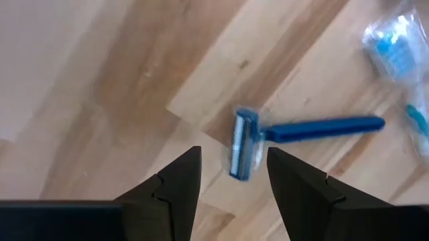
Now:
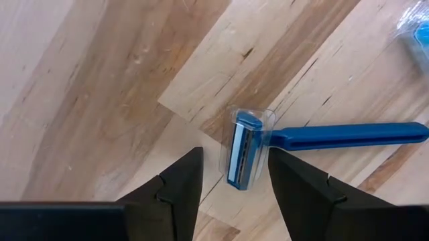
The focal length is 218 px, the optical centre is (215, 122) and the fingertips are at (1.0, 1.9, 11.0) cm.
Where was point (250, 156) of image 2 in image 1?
[249, 149]
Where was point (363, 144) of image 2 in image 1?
[335, 135]
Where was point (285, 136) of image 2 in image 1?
[275, 131]
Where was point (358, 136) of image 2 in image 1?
[332, 129]
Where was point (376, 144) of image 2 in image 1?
[345, 135]
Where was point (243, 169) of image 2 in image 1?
[244, 161]
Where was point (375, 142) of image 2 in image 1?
[345, 133]
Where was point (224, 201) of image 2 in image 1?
[225, 191]
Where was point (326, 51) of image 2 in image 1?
[308, 61]
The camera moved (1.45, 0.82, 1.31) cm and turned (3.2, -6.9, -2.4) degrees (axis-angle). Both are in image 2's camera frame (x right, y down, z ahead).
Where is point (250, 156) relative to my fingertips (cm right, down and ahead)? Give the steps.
Match in image 1: (249, 149)
Lens distortion: small
Without the rotation = (249, 149) rotated by (-3.2, 6.9, 2.4) degrees = (275, 164)
Parallax in x = 275 - 250 = 25 px
Pixels from centre = 275 - 215 = 60 px
Depth = (focal length * move right - pixels from centre * move ahead) / parallax = (218 * 1.45 - 60 * 1.31) / 25 = (316.1 - 78.6) / 25 = 237.5 / 25 = 9.5 cm
Right of the camera = (x - centre x) * depth / focal length = (250 - 215) * 9.5 / 218 = 1.5 cm
Down from the camera = (y - centre y) * depth / focal length = (156 - 122) * 9.5 / 218 = 1.5 cm
From the fingertips = (right, down, depth) - fingertips = (1.5, 1.5, 9.5) - (1.0, 1.9, 11.0) = (0.5, -0.4, -1.5) cm
Would the fingertips close on that exact spot? yes
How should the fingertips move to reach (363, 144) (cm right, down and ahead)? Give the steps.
Match in image 1: (335, 135)
Lens distortion: small
Without the rotation = (335, 135) rotated by (-3.2, 6.9, 2.4) degrees = (372, 155)
Parallax in y = 155 - 144 = 11 px
Pixels from centre = 155 - 122 = 33 px
Depth = (focal length * move down - pixels from centre * move ahead) / parallax = (218 * 0.82 - 33 * 1.31) / 11 = (178.76 - 43.23) / 11 = 135.53 / 11 = 12.3 cm
Right of the camera = (x - centre x) * depth / focal length = (363 - 215) * 12.3 / 218 = 8.4 cm
Down from the camera = (y - centre y) * depth / focal length = (144 - 122) * 12.3 / 218 = 1.2 cm
From the fingertips = (right, down, depth) - fingertips = (8.4, 1.2, 12.3) - (1.0, 1.9, 11.0) = (7.4, -0.7, 1.3) cm
Would the fingertips close on that exact spot? no
